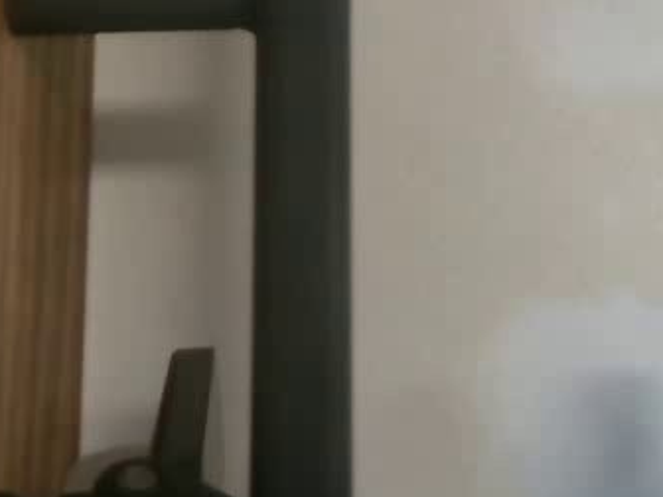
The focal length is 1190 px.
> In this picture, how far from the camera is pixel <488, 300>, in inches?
9.4
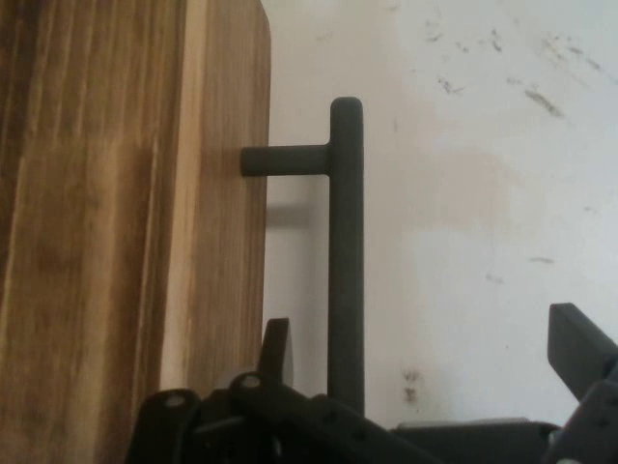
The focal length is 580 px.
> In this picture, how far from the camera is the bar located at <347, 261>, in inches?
9.3
